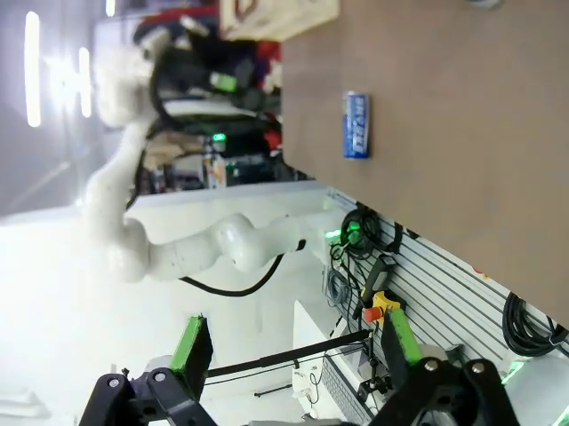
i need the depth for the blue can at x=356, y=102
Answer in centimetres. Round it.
58 centimetres
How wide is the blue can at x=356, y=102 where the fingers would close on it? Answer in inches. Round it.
2 inches
